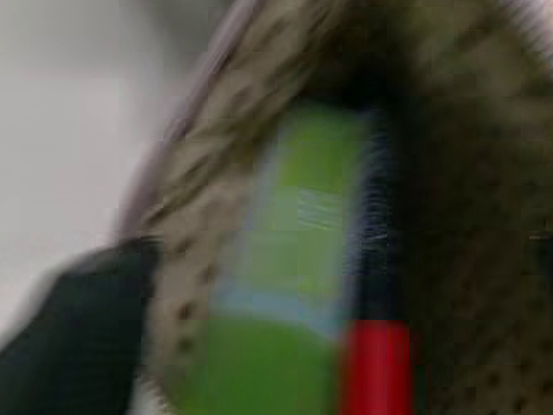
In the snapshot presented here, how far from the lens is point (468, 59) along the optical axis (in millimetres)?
111

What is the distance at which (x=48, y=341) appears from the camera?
0.065 metres

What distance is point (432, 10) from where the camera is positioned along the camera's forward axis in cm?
11.0

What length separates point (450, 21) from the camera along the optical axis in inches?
4.25

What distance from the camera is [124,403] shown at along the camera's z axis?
81mm

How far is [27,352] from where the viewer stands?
6.3 centimetres

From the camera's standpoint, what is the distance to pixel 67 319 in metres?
0.067

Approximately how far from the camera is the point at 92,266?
0.081 meters
